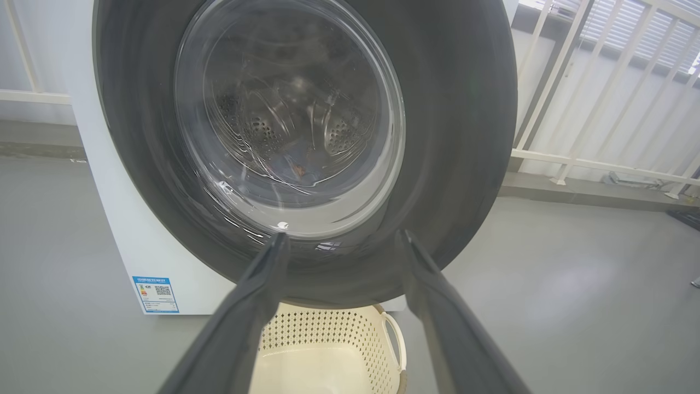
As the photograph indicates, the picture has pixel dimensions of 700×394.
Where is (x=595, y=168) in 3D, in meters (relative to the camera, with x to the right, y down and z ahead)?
(1.338, -0.134, 1.412)

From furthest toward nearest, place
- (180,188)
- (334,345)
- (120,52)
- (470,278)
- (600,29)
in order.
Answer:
(600,29)
(470,278)
(334,345)
(180,188)
(120,52)

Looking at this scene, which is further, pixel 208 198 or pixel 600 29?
pixel 600 29

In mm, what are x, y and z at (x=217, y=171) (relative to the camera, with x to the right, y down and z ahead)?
(-200, -32, 398)

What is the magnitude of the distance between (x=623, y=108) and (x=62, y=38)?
6.598 ft

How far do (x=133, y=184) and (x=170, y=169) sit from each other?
0.089 meters

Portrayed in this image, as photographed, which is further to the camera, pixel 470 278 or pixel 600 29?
pixel 600 29

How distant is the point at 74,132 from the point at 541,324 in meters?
1.636

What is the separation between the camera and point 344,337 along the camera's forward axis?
0.560m

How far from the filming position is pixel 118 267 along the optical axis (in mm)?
640

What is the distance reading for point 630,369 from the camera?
0.595 m

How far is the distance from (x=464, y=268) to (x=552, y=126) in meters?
0.999

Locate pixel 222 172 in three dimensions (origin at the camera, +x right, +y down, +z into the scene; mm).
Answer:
(-194, -32, 404)

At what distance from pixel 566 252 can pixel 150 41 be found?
133.3 cm

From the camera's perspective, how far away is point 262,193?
0.418 metres

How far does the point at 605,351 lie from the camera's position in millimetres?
633

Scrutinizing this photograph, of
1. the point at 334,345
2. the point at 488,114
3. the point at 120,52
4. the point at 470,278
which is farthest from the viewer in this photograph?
the point at 470,278

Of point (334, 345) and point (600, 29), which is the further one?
point (600, 29)

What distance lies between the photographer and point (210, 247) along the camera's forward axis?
1.292ft

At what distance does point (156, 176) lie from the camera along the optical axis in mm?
356

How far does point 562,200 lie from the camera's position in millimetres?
1377

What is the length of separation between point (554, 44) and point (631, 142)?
0.773m

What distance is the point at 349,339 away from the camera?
1.835ft
